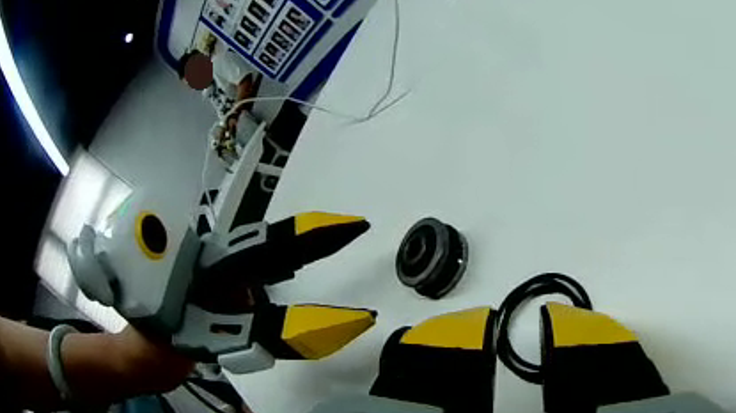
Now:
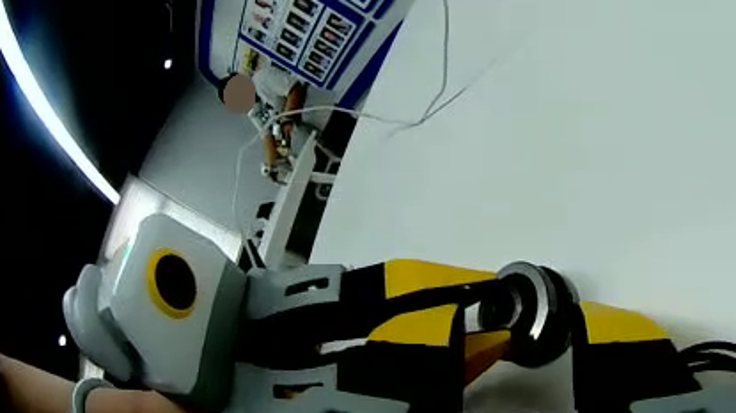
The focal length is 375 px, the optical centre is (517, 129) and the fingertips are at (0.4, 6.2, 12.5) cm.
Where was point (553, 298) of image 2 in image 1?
[447, 242]
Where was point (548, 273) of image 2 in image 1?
[448, 227]
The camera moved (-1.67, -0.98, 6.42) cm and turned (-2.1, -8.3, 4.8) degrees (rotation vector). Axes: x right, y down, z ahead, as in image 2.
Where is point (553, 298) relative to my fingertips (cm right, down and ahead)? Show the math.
Match in image 1: (447, 242)
Lens distortion: too large to triangulate
Depth by eye ~ 12.8 cm
Right of the camera ~ 1.3 cm
Down from the camera ~ 6.2 cm
Offset = (right, down, depth) - fingertips = (1.3, 6.2, 12.8) - (0.4, 6.2, 12.5) = (0.9, 0.0, 0.3) cm
If I closed now, would that point be between the fingertips? yes
